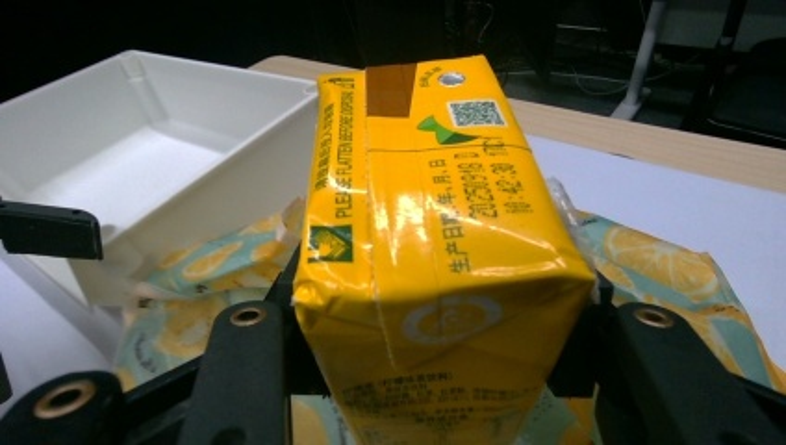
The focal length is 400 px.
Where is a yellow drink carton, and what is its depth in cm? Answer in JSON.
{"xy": [436, 269], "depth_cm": 6.1}
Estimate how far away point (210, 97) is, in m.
0.399
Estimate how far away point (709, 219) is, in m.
0.264
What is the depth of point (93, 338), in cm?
26.0
